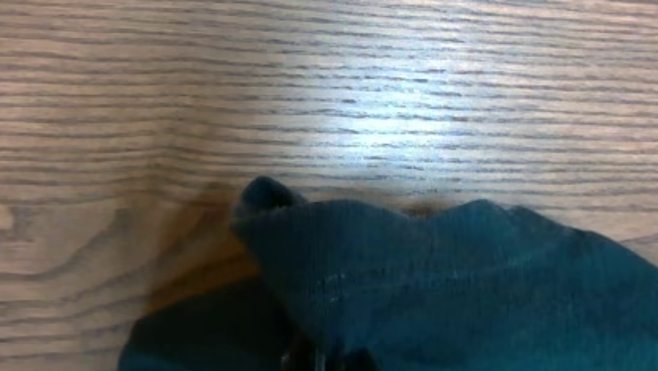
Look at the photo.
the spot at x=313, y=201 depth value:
18.6 cm.
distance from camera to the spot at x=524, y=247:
18.7 cm.
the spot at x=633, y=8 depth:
19.0 cm.
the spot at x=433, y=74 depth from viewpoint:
18.5 cm.
